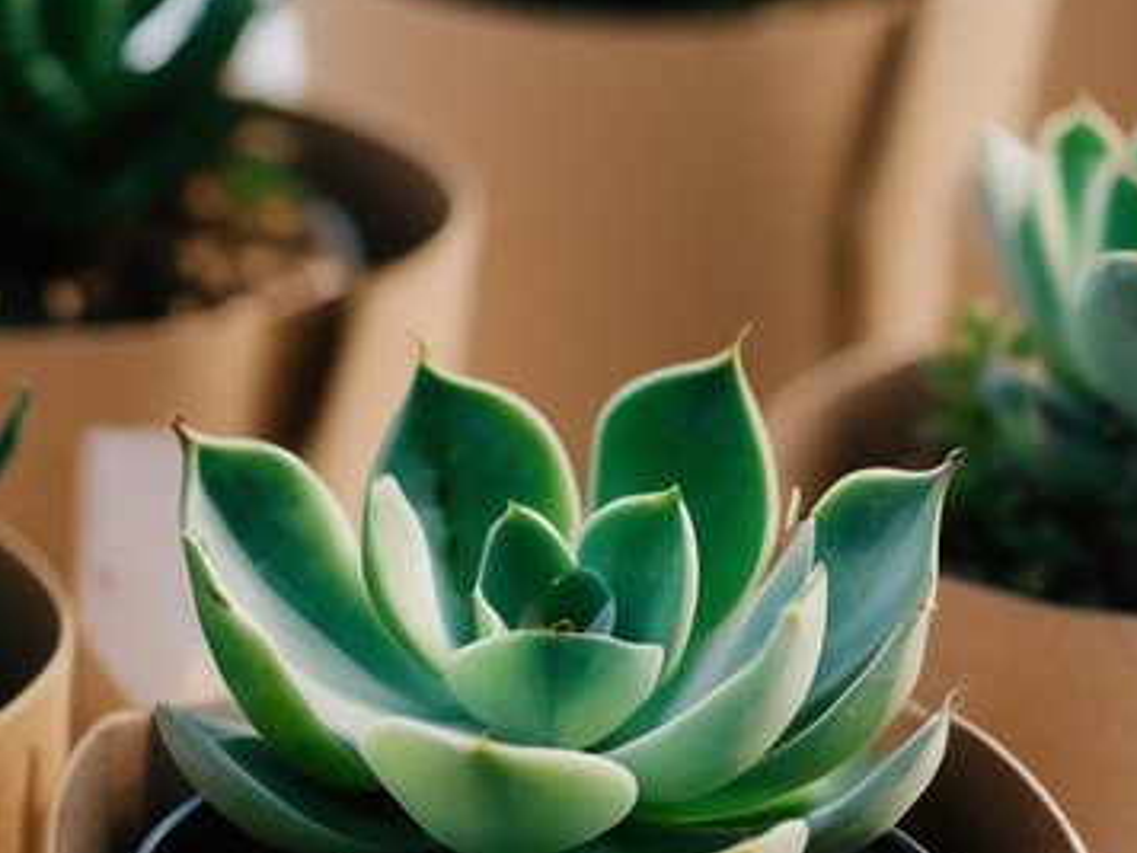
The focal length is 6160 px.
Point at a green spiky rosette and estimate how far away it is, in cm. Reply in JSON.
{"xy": [560, 666], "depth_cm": 56.5}
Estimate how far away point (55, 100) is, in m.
0.736
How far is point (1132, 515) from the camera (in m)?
0.670
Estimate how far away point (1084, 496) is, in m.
0.672
